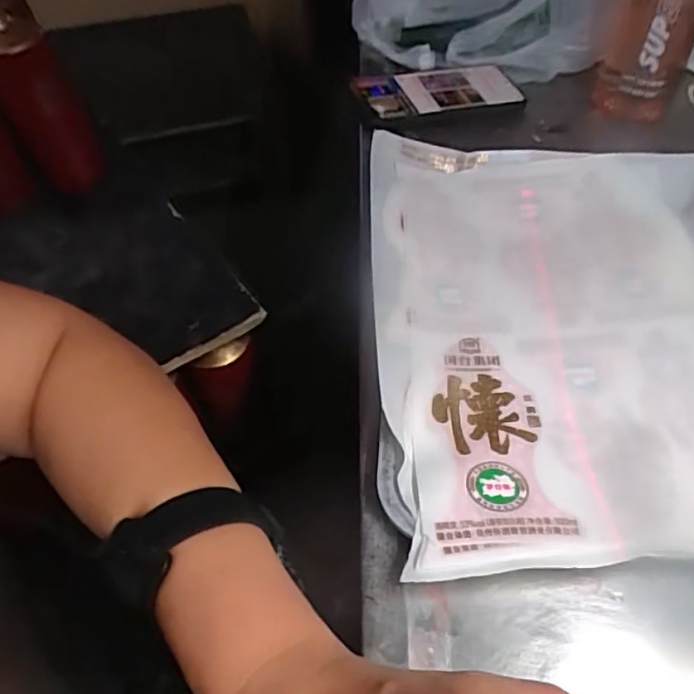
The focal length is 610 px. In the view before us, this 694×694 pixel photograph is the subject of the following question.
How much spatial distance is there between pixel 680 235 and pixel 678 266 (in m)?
0.038

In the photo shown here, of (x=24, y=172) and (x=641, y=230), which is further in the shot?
(x=24, y=172)

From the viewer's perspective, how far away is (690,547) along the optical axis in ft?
0.946

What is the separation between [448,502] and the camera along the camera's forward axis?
31.8 cm

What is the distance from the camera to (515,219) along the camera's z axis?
47.8 centimetres

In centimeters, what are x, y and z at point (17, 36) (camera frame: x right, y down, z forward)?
(-33.7, -31.8, 70.6)

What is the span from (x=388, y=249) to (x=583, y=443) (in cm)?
19.0

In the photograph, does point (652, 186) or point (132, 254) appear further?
point (132, 254)

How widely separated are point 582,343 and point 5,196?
2.199 ft

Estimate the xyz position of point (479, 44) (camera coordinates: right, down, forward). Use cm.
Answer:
(14.3, -31.6, 66.4)

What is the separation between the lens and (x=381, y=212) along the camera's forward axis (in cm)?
44.8

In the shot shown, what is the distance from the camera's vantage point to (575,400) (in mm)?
377

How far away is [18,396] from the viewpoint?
29.1 centimetres

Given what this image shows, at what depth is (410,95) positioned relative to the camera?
591 millimetres

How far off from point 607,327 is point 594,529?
164 mm

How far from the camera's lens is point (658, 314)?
0.419 meters

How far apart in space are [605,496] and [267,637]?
203 mm

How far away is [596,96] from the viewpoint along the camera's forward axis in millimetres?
613

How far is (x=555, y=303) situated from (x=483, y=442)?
133 mm

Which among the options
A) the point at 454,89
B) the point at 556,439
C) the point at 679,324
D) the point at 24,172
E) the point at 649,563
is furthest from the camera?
the point at 24,172

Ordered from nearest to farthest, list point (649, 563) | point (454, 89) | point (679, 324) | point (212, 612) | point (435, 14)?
1. point (212, 612)
2. point (649, 563)
3. point (679, 324)
4. point (454, 89)
5. point (435, 14)

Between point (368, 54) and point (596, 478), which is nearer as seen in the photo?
point (596, 478)

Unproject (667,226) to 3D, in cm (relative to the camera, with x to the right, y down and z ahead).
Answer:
(25.9, -9.6, 47.6)
